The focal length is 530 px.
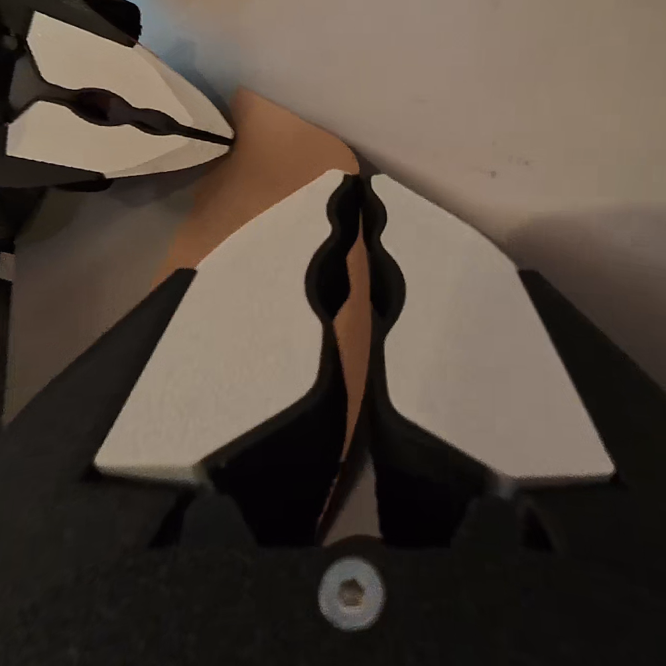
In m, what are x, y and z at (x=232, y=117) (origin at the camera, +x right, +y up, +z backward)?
(-0.048, 0.107, -0.245)

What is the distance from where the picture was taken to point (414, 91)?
0.174 m

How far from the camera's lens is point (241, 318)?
0.086 meters

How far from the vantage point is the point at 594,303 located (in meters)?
0.136

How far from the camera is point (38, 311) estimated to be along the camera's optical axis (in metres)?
0.378

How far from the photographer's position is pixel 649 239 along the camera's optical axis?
12.7 centimetres

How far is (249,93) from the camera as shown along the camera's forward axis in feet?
0.777

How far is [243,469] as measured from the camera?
0.070m

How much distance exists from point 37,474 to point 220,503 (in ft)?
0.074

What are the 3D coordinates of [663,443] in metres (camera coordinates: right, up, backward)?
(0.042, -0.013, -0.069)

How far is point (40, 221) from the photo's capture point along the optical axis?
1.291 feet

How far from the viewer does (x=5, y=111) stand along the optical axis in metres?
0.224

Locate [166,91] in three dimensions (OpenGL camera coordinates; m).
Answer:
(-0.072, 0.107, -0.219)
